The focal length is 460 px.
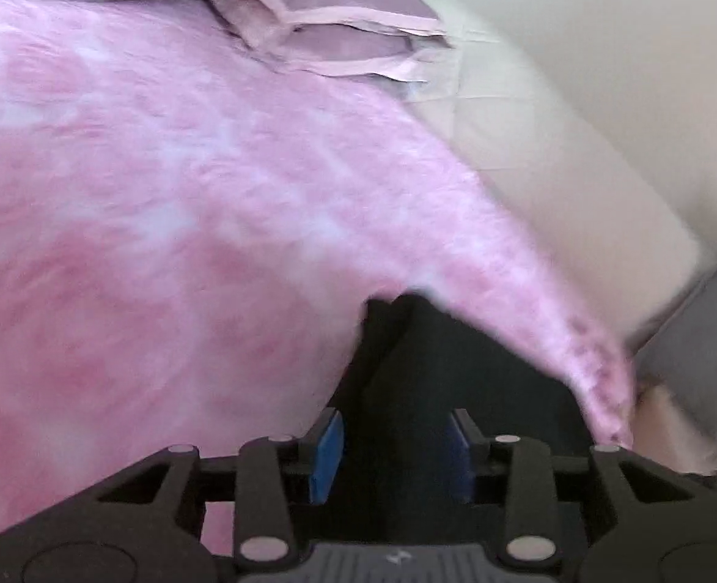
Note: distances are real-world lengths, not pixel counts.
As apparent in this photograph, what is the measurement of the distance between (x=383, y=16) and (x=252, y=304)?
2.150 ft

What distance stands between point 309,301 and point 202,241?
90mm

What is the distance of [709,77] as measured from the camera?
745 mm

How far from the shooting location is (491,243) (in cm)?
66.3

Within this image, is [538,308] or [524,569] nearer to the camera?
[524,569]

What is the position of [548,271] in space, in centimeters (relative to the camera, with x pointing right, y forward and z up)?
(32.4, 73.2, 3.5)

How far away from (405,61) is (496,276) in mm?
555

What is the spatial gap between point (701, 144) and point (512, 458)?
1.10m

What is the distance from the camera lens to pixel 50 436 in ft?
0.52

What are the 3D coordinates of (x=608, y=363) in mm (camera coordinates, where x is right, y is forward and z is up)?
(383, 621, -110)

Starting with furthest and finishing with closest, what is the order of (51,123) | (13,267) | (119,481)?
(51,123) > (13,267) > (119,481)

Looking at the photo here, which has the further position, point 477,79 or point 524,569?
point 477,79

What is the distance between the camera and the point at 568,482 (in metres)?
0.09

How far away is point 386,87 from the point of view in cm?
92.3

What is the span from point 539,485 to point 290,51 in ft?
2.41

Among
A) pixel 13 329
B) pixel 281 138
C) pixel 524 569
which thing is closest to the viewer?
pixel 524 569

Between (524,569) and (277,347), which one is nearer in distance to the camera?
(524,569)

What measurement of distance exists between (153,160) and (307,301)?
0.570 ft

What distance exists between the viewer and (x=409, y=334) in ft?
0.83

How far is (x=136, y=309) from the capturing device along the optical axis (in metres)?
0.24

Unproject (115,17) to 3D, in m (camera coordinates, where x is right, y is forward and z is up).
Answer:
(-0.318, 0.444, 0.349)

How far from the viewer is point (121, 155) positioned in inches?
12.39

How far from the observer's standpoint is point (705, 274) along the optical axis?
2.319 ft
